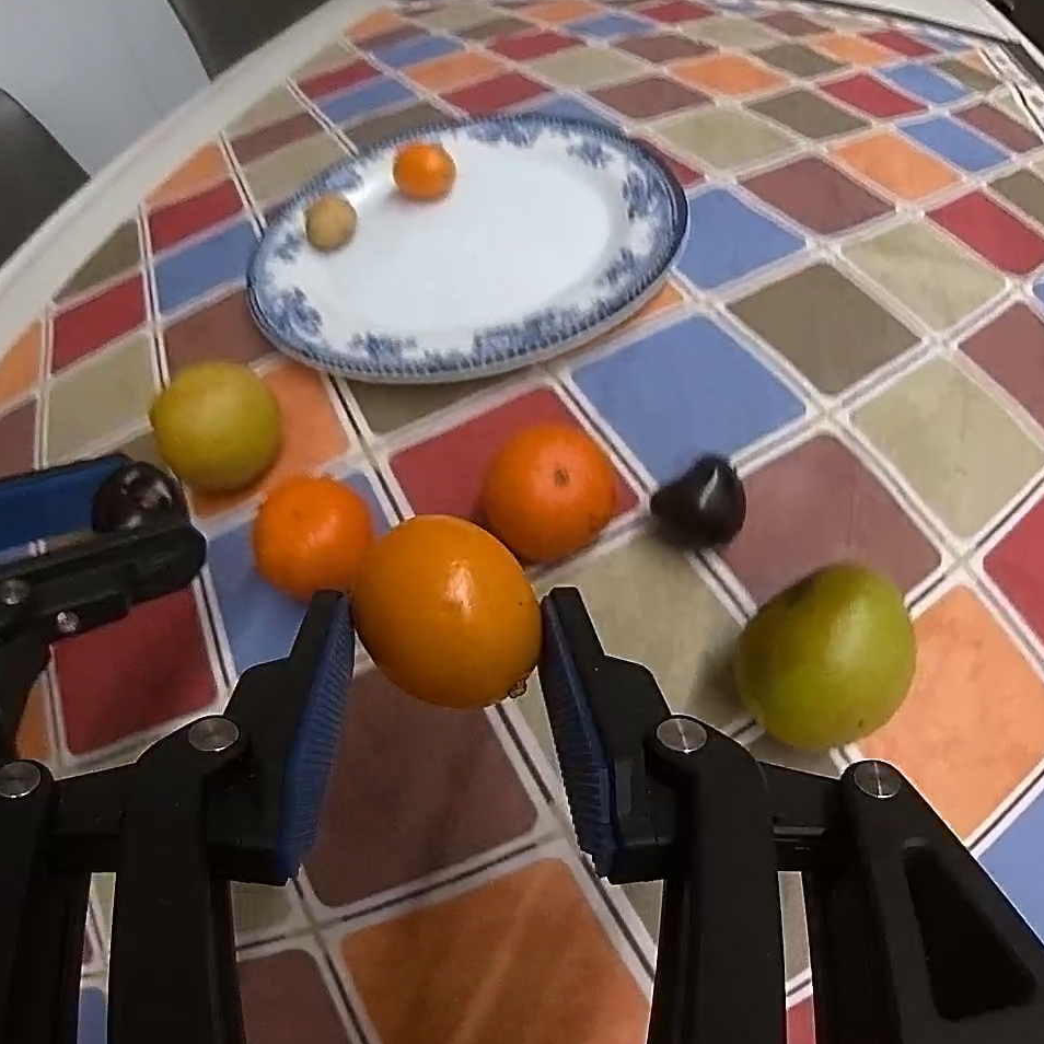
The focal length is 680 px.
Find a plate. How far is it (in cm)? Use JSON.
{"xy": [558, 228], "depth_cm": 31.6}
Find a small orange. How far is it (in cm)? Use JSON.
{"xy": [443, 609], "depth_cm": 10.4}
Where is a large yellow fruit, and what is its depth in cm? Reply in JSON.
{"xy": [218, 420], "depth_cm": 22.8}
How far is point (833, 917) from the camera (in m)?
0.052
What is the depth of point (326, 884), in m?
0.156
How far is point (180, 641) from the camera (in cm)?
21.7
